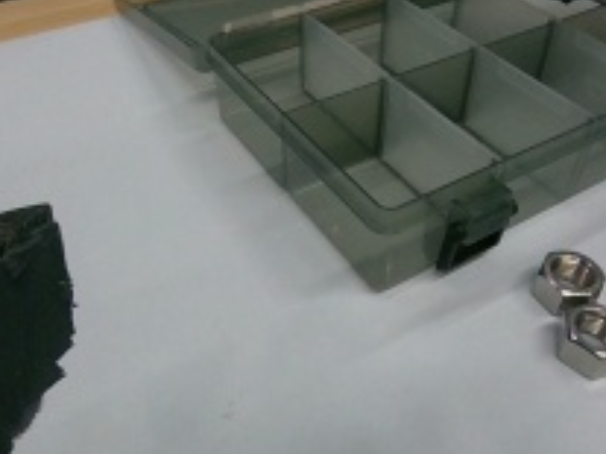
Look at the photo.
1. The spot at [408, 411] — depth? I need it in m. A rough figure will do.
About 0.19 metres.
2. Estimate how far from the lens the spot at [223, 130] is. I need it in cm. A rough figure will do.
About 29 centimetres.
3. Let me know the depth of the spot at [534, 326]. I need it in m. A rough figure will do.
About 0.22 metres.
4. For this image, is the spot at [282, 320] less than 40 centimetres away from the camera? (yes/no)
Yes.
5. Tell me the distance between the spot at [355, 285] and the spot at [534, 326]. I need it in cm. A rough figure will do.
About 6 centimetres.
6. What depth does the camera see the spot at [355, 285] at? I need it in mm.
About 229 millimetres.
